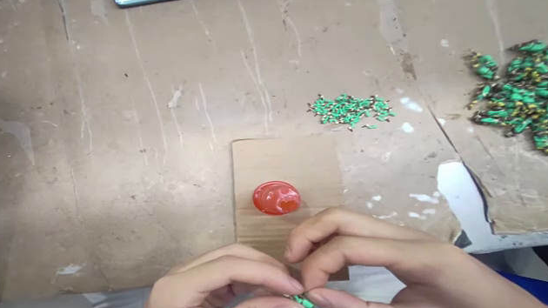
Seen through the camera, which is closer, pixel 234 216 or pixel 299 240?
pixel 299 240

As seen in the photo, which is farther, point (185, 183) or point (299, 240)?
point (185, 183)

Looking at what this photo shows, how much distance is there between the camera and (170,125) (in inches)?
9.43

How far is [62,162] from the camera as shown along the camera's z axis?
0.705 feet

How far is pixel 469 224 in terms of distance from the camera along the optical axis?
0.852 feet

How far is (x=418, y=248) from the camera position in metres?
0.143

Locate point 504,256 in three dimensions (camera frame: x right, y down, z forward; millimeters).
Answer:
(780, 482, 1089)

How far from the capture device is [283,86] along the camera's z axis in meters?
0.264

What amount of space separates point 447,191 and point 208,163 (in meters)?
0.203

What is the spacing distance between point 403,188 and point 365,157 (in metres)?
0.046

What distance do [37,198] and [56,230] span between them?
43 millimetres

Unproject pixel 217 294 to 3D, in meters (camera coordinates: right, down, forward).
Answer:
(-0.036, 0.125, 0.164)

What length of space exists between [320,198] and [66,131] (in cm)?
24.1

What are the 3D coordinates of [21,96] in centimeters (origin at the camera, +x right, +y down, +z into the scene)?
(-23.4, -7.5, 22.3)

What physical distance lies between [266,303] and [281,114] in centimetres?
19.3

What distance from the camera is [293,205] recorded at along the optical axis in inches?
7.95

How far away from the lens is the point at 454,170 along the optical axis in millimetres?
269

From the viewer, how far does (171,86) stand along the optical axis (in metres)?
0.248

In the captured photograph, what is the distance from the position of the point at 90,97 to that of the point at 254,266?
9.37 inches

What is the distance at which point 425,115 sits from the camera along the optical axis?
0.899ft
